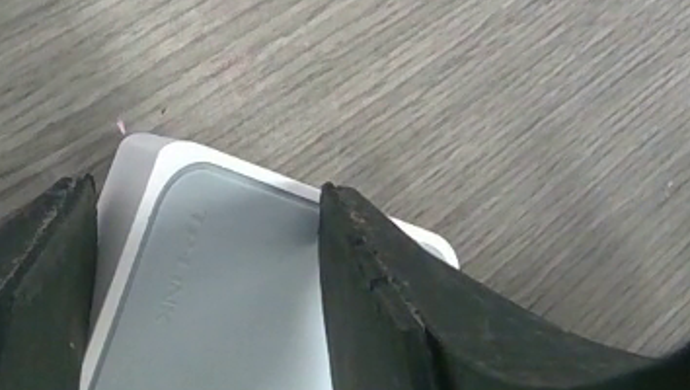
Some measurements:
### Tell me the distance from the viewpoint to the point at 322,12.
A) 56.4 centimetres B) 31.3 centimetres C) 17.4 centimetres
C

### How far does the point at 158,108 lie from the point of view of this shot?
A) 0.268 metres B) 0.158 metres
B

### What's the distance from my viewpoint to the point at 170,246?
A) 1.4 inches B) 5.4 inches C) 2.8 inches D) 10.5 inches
B

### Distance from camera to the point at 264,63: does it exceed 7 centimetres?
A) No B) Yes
B

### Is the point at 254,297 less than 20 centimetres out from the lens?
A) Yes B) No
A

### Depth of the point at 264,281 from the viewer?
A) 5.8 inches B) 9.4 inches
A

